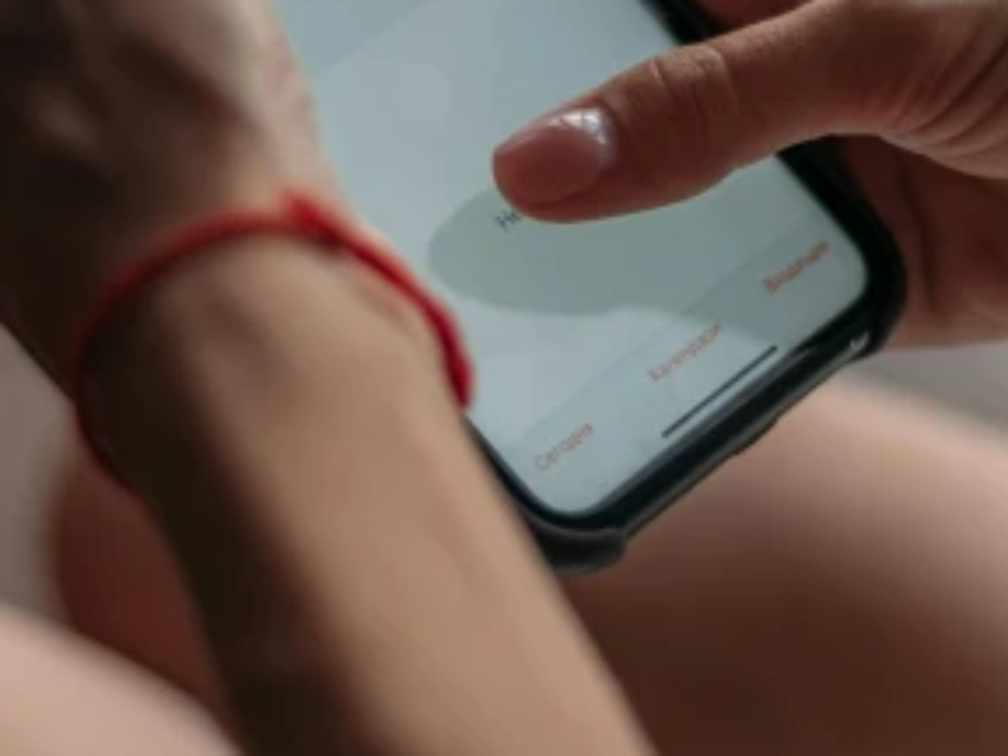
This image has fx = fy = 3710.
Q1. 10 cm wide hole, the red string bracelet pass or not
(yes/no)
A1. yes

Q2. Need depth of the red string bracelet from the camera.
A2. about 56.4 cm

